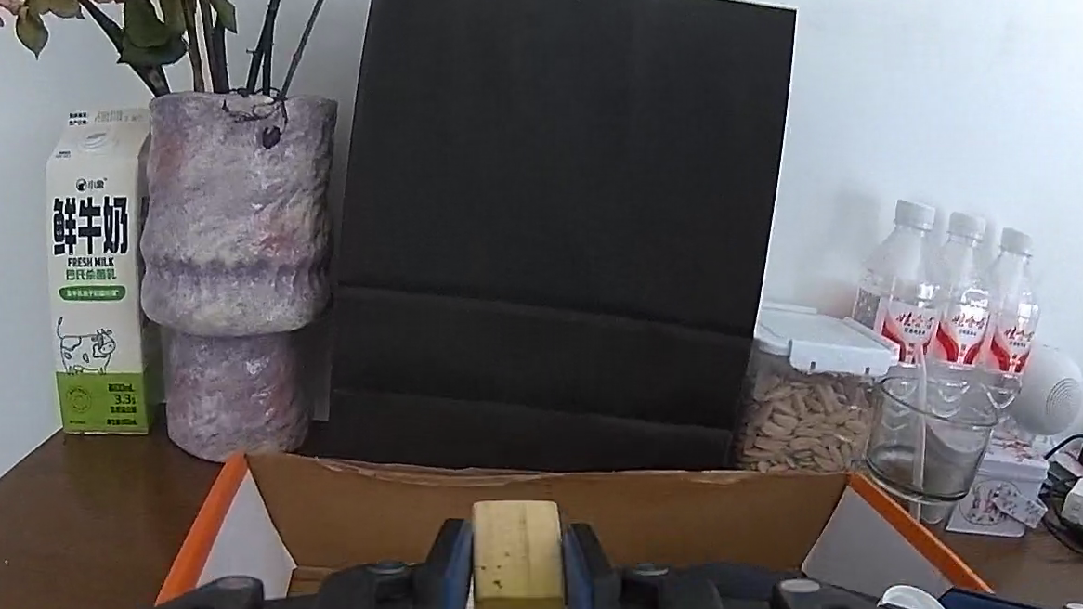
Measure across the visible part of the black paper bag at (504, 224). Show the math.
Real size: about 25.4 cm
Opposite edges: (344, 201), (765, 262)
Size in pixels = sqrt((765 - 344)^2 + (262 - 201)^2) = 425 px
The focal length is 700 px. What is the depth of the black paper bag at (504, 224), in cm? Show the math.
Depth = focal length * real size / size in pixels = 700 * 25.4 / 425 = 41.8 cm
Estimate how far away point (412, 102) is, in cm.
38.3
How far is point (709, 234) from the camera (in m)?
0.395
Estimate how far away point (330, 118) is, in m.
0.414
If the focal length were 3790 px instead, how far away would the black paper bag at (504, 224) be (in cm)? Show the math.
Depth = focal length * real size / size in pixels = 3790 * 25.4 / 425 = 226.5 cm
